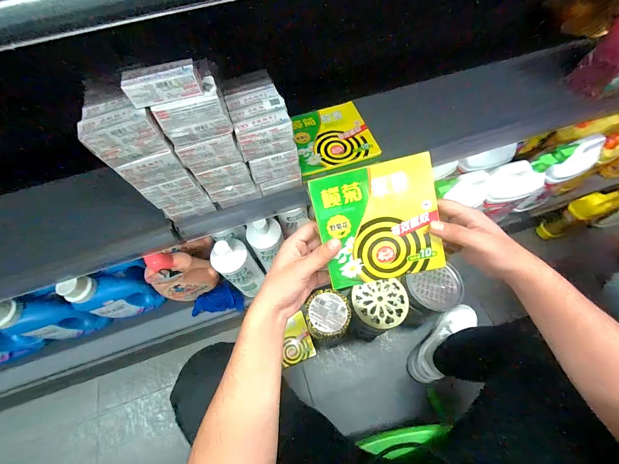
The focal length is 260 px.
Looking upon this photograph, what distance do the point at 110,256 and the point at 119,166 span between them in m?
0.69

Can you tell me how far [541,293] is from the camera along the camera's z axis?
0.29 m

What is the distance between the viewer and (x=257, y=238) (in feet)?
1.81

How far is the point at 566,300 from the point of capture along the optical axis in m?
0.28

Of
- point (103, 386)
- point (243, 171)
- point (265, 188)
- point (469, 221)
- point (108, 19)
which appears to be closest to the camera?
point (108, 19)

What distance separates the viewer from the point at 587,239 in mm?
909

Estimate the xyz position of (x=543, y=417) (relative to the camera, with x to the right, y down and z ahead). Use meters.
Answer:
(0.334, 0.263, 0.375)

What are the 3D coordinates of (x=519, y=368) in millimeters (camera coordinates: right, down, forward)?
(335, 217, 420)

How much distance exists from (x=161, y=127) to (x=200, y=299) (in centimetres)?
52.2

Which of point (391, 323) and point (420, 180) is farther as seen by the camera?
point (391, 323)

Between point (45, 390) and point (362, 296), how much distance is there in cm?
86.9

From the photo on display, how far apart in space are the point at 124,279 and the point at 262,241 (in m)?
0.39

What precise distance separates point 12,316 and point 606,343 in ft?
3.17

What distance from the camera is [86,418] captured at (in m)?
0.73

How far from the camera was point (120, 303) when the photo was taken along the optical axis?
2.067 ft

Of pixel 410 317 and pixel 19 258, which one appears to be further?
pixel 410 317

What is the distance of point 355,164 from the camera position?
0.43 meters

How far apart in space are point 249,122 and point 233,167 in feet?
0.23

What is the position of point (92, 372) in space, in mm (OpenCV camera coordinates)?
(-632, 410, 765)

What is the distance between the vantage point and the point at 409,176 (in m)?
0.30

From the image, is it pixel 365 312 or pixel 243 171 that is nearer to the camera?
pixel 243 171

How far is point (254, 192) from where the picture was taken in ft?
1.38

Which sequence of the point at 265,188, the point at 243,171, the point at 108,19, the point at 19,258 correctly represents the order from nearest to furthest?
1. the point at 108,19
2. the point at 243,171
3. the point at 265,188
4. the point at 19,258
